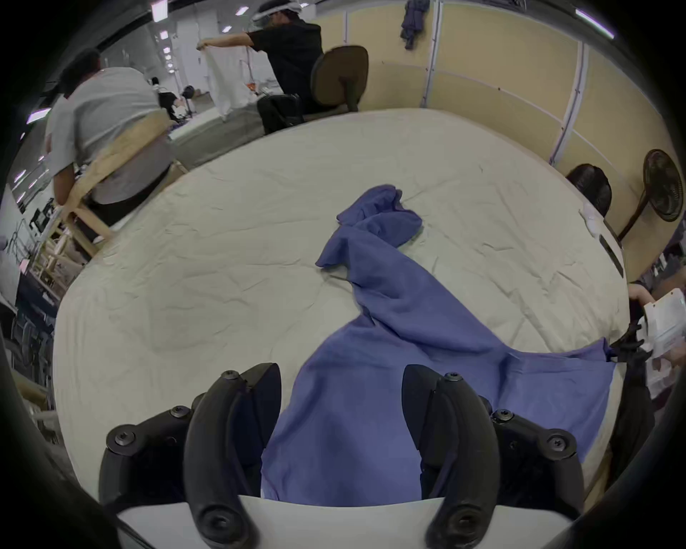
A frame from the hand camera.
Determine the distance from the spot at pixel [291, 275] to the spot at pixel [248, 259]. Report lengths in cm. 6.5 centimeters
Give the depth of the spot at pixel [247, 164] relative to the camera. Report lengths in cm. 38.6 centimeters
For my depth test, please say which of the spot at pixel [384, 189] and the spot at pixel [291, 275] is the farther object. the spot at pixel [384, 189]
